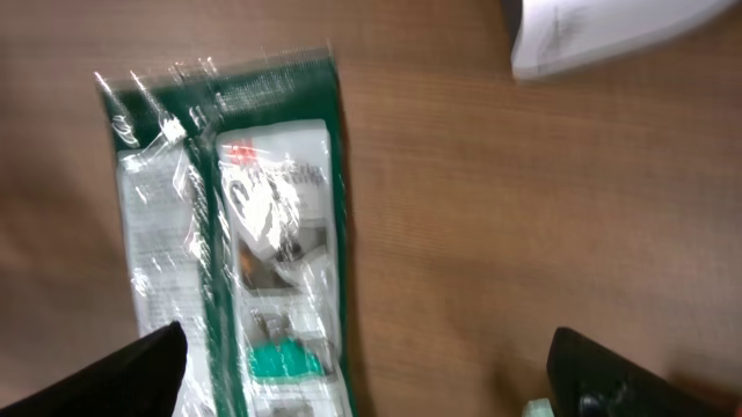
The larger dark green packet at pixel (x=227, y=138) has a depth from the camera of two hundred eight millimetres.
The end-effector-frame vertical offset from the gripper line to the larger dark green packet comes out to twenty millimetres up.
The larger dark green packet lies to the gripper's left.
